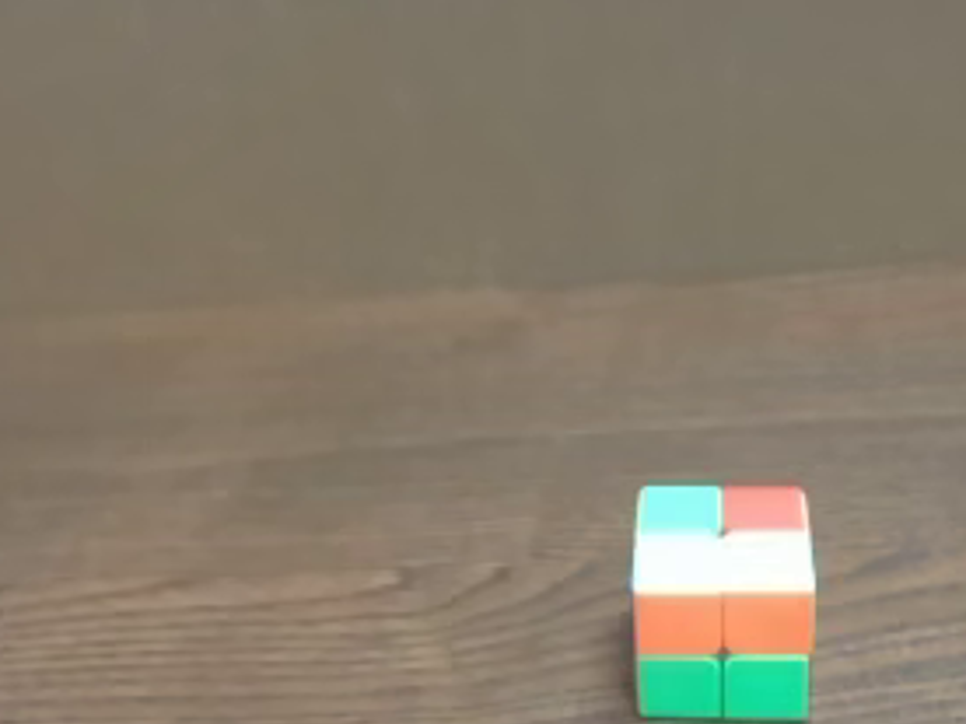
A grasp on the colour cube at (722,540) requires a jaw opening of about 4.8cm.
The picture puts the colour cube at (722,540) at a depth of 32.1cm.
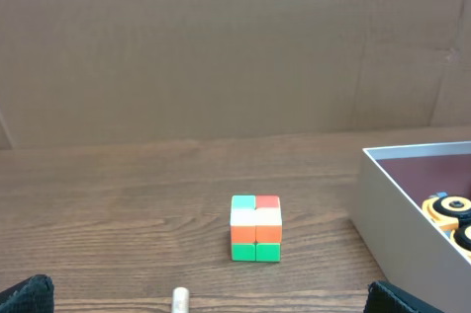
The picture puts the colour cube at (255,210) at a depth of 32.0cm.
